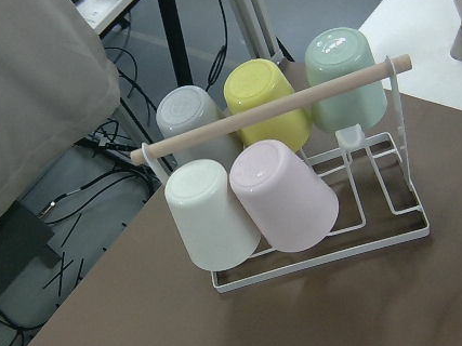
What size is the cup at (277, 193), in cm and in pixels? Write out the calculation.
Actual span ≈ 10.2 cm
Edge pixels: (240, 156), (322, 238)
Span in the image = √((322 - 240)² + (238 - 156)²) = 116 px
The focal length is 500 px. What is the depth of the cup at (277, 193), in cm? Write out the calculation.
Depth = focal length × actual span / span in the image = 500 × 10.2 / 116 = 44.0 cm
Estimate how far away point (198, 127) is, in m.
0.457
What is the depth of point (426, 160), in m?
0.549
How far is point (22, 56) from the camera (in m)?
0.752
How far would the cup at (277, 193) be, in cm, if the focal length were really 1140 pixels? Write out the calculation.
Depth = focal length × actual span / span in the image = 1140 × 10.2 / 116 = 100.2 cm
